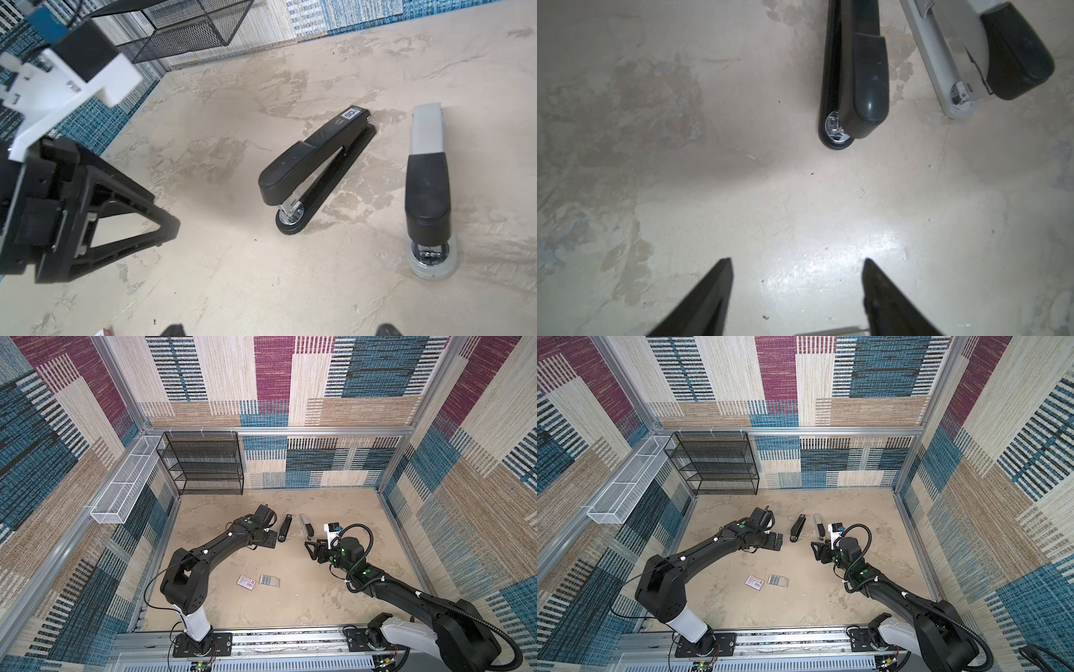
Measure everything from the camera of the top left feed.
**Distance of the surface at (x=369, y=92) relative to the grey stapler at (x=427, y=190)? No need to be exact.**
~21 cm

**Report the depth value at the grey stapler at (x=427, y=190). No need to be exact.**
~18 cm

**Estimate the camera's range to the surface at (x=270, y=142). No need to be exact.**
~40 cm

